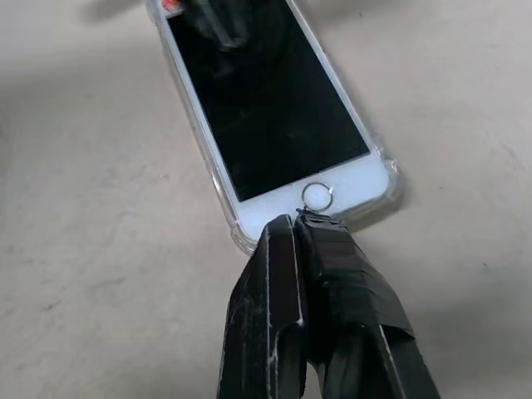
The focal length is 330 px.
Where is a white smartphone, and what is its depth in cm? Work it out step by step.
Pixel: (287, 145)
Edge pixels: (197, 136), (339, 82)
Span in the image = √((339 − 197)² + (136 − 82)²) = 152 px
Actual span ≈ 5.6 cm
Distance = focal length × actual span / span in the image = 330 × 5.6 / 152 = 12.2 cm
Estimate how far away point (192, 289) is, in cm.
11.2
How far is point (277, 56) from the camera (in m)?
0.125
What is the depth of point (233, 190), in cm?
11.0
